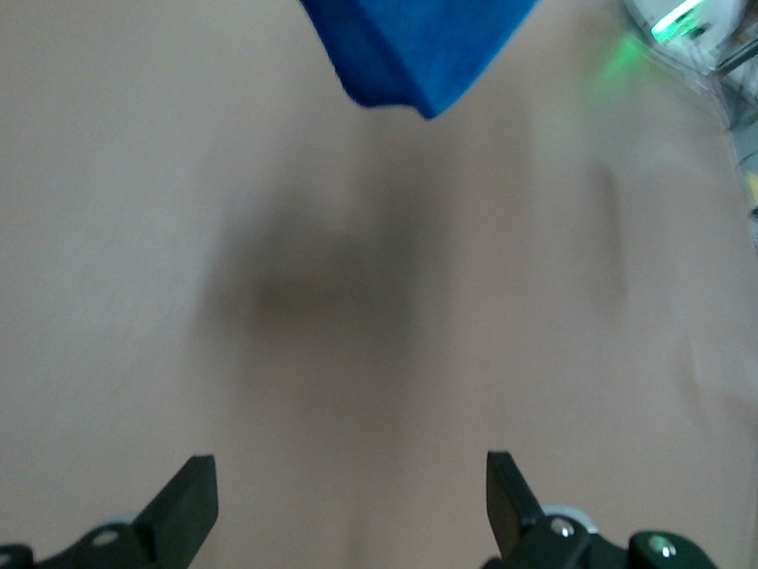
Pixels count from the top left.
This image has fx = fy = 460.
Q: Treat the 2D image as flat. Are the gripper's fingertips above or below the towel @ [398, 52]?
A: Below
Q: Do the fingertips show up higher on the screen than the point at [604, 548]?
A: Yes
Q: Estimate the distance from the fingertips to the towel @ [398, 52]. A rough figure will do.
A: Around 5 inches
